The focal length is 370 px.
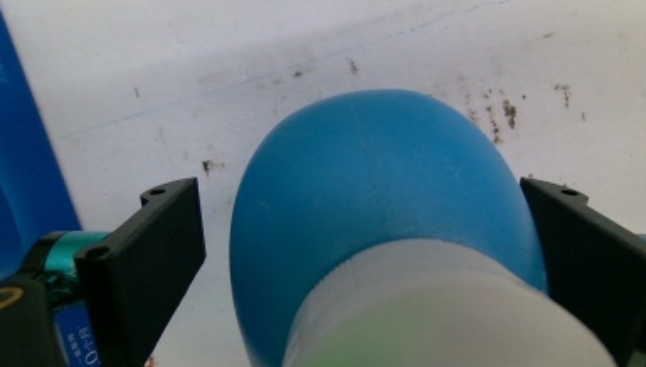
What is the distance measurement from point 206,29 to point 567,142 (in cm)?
22.1

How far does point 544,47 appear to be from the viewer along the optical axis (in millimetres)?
208

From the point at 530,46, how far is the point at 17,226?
11.34 inches

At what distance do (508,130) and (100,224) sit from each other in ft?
0.831

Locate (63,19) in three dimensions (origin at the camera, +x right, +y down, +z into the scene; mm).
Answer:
(-147, -93, 207)

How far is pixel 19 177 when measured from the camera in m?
0.186

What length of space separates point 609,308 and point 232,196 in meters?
0.187

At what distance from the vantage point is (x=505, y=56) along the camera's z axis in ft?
0.686

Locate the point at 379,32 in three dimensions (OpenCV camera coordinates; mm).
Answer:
(32, -86, 208)

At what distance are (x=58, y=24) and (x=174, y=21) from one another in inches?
2.60

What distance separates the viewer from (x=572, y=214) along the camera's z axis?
0.274ft

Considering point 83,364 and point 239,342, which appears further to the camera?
point 239,342

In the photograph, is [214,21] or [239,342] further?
[239,342]

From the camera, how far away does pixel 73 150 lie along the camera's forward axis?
217mm

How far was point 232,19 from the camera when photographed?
207 mm

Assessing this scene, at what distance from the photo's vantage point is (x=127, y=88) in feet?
0.696

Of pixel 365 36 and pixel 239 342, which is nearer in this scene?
pixel 365 36

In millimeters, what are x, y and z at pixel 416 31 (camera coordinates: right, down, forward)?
(53, -87, 208)

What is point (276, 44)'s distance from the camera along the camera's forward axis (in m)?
0.209

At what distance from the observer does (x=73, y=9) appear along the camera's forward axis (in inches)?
8.11

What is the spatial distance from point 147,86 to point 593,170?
0.268m
